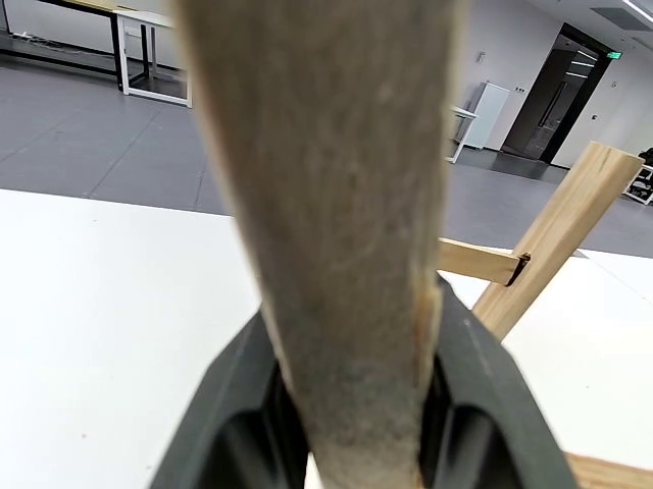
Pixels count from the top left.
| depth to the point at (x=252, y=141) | 4.2 centimetres. |
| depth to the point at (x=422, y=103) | 4.0 centimetres. |
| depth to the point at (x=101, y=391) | 22.2 centimetres. |
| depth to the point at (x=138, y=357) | 24.9 centimetres. |
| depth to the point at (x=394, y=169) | 4.3 centimetres. |
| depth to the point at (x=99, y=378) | 22.9 centimetres. |
